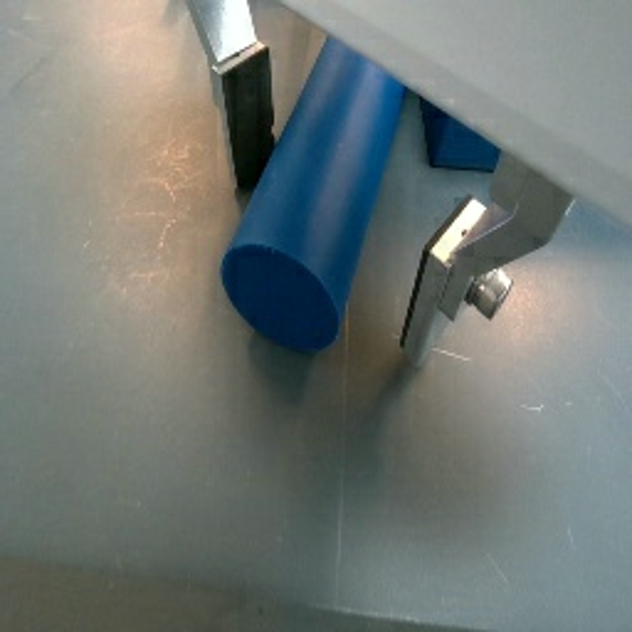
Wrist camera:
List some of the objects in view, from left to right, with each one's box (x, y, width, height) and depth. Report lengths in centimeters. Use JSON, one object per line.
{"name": "blue cylinder", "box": [222, 40, 180, 311], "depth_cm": 10.8}
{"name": "blue block", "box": [420, 99, 79, 71], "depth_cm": 17.1}

